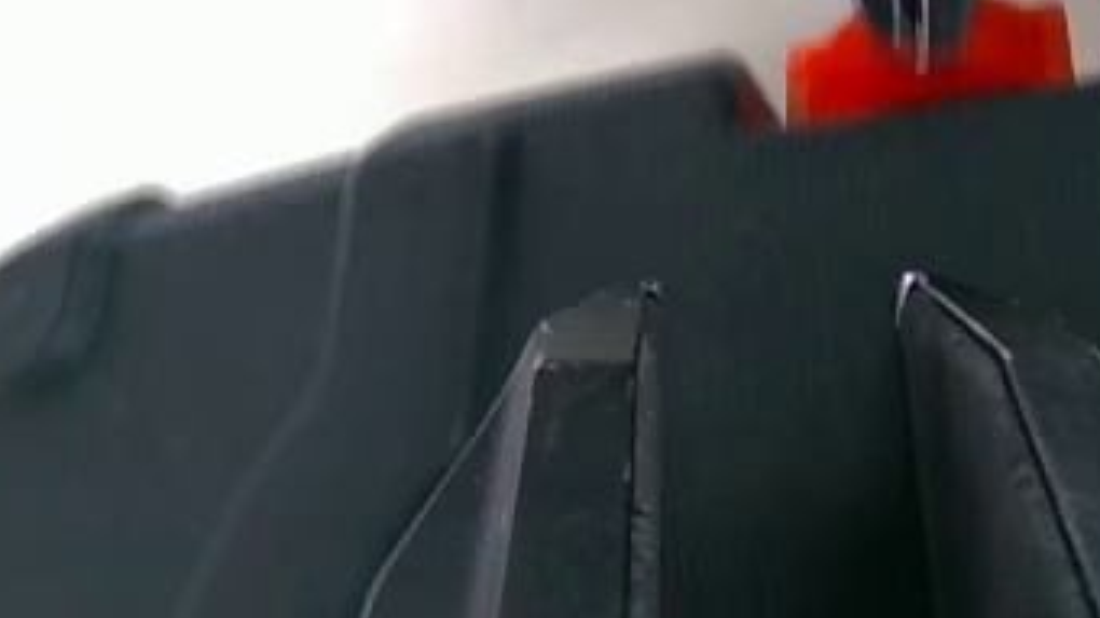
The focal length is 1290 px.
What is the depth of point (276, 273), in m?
0.127
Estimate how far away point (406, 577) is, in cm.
6.5
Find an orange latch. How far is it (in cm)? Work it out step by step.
Pixel: (936, 79)
Edges: (787, 78), (1068, 30)
Span in the image = √((1068 − 787)² + (78 − 30)²) = 285 px
Real span ≈ 2.6 cm
Depth = focal length × real span ÷ span in the image = 1290 × 2.6 ÷ 285 = 11.8 cm
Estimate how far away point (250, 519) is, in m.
0.111
